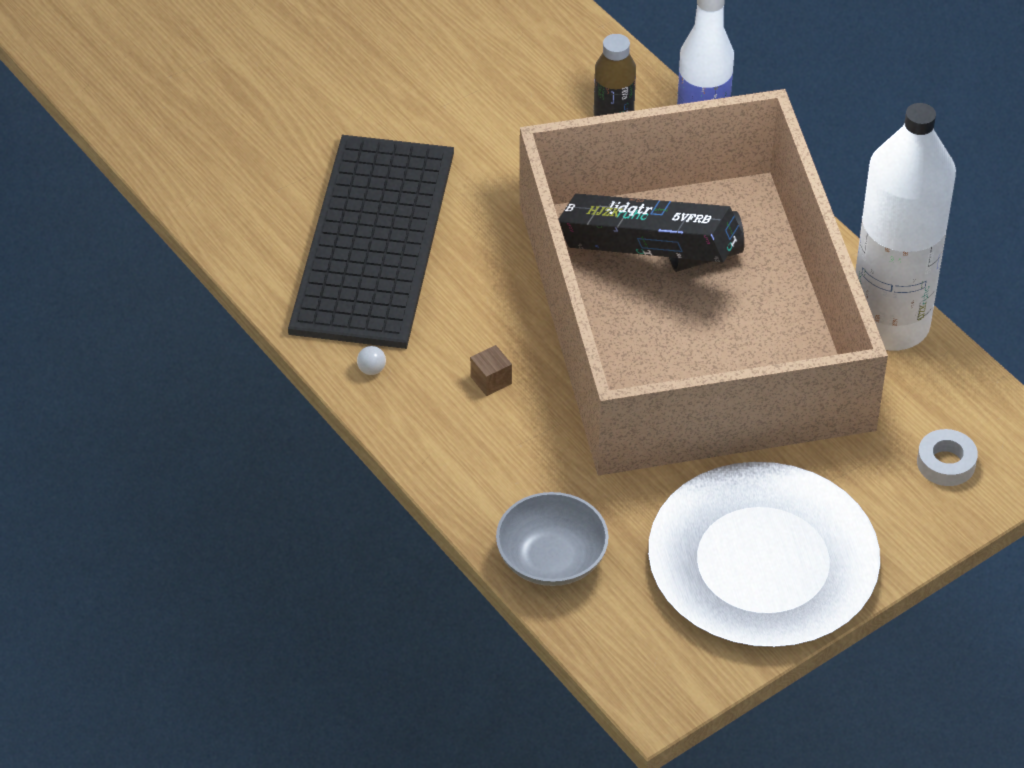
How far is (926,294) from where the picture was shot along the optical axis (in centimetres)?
303.2

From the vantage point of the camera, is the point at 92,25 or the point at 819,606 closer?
the point at 819,606

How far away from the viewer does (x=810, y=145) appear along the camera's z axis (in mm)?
4229

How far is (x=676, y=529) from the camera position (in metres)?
2.91

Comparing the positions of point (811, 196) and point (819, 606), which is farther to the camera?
point (811, 196)

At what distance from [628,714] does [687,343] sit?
18.99 inches

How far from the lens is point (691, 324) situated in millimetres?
3106

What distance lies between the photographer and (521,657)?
3.63m

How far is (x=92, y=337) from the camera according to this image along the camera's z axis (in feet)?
13.07

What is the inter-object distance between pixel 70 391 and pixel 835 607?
143.1 cm

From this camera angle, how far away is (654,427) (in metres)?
2.93

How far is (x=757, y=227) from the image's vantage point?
3.20m

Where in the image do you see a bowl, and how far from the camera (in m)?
(552, 538), 2.915 m

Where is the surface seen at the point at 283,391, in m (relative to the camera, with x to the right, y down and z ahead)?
(-0.312, 0.010, 3.920)

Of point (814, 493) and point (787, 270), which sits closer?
point (814, 493)

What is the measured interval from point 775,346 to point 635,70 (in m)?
0.38

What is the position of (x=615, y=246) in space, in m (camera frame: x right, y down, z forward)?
(0.112, -0.149, 3.111)

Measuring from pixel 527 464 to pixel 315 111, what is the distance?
58.0cm
